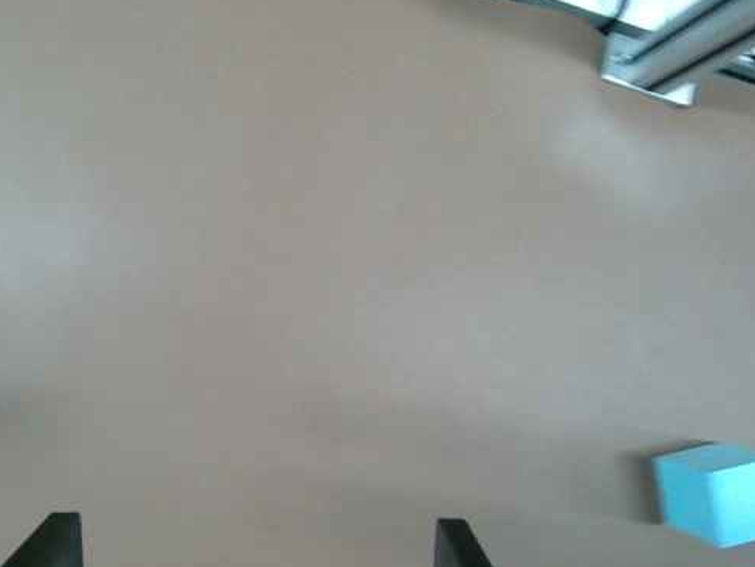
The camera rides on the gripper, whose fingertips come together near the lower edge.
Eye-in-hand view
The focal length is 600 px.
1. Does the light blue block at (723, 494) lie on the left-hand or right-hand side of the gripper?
Pretty sure it's right.
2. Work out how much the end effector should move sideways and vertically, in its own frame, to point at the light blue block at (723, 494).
It's 33.2 centimeters right and 9.4 centimeters down.
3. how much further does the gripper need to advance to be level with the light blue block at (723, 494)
Roughly 27.8 centimeters.
